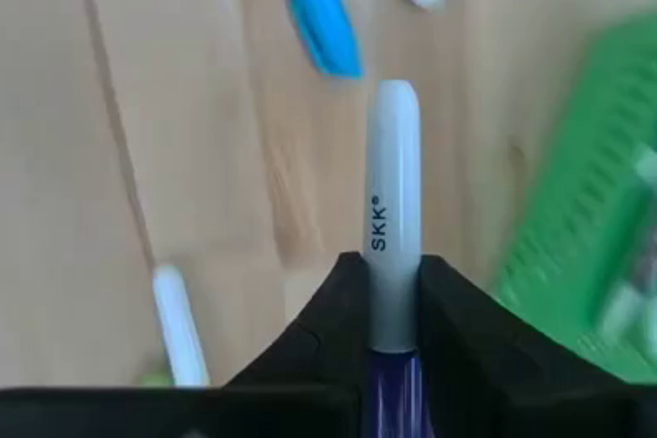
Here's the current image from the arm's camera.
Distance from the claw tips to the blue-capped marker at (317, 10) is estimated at 9.9 cm.
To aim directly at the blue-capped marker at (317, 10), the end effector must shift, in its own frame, up.
